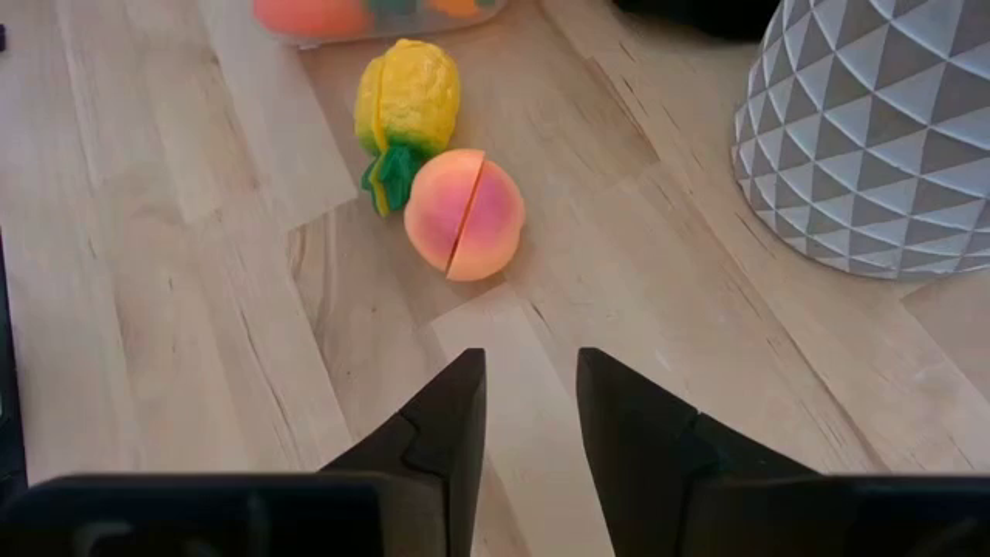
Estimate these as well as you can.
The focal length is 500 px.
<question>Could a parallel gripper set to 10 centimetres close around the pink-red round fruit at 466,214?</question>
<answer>yes</answer>
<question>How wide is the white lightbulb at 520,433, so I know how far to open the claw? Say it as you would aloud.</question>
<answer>no white lightbulb in view</answer>
